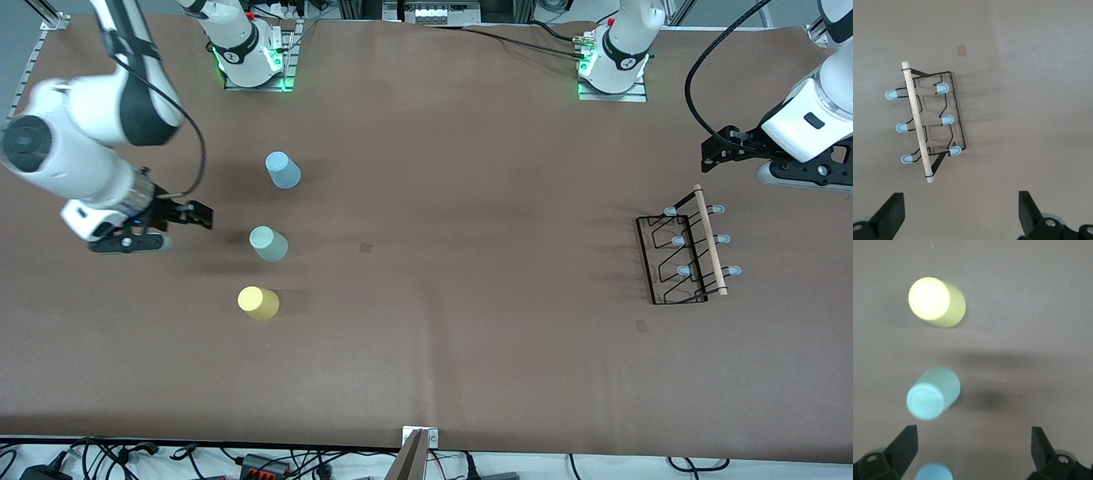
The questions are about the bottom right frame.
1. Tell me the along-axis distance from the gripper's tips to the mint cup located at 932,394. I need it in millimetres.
Roughly 115 mm.
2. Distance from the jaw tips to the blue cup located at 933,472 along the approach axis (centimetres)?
Roughly 19 cm.
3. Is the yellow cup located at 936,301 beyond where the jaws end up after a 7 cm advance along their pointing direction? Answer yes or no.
Yes.
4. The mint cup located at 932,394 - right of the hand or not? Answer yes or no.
No.
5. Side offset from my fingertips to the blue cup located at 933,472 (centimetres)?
10 cm left.
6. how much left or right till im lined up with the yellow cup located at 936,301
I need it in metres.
0.06 m left.
